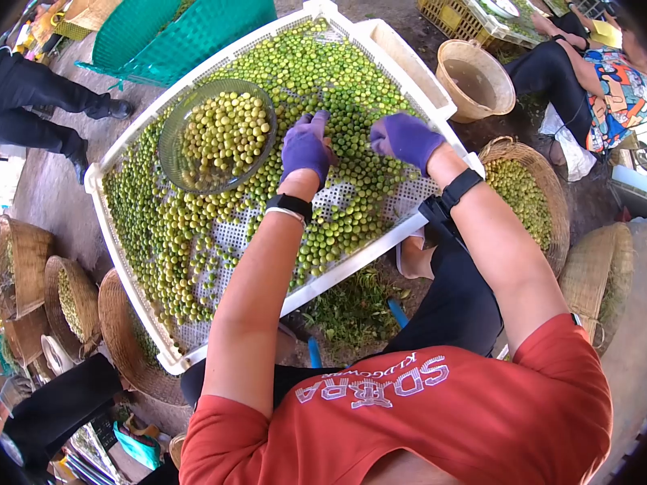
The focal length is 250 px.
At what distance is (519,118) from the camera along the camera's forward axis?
2.425 feet

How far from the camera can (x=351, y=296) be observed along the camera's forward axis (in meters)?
0.755

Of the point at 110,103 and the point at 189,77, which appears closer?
the point at 189,77

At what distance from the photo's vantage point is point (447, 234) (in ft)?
1.089

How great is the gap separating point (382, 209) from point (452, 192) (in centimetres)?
18.0

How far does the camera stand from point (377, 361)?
0.301 metres

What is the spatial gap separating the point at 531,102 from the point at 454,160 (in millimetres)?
1057

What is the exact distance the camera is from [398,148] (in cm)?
32.7

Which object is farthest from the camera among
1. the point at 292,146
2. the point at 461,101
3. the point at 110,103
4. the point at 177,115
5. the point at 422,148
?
the point at 110,103

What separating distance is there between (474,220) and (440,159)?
93 mm

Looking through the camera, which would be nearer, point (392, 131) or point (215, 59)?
point (392, 131)

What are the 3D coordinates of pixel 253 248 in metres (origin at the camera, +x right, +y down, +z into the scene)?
(-0.089, 0.008, 0.308)

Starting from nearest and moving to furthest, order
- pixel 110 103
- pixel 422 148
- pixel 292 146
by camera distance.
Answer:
1. pixel 422 148
2. pixel 292 146
3. pixel 110 103

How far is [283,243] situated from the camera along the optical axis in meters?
0.327

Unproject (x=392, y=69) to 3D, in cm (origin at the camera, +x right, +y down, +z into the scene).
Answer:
(15.0, -36.7, 41.8)

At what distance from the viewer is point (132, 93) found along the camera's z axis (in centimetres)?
78.5

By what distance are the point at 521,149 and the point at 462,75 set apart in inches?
13.19

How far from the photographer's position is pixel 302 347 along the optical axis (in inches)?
31.30

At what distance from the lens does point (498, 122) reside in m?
0.755

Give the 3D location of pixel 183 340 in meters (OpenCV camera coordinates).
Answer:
(-0.325, 0.231, 0.480)

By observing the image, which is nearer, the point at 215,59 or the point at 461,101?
the point at 215,59

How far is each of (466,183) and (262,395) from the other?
1.156ft

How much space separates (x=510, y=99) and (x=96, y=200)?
4.254 ft
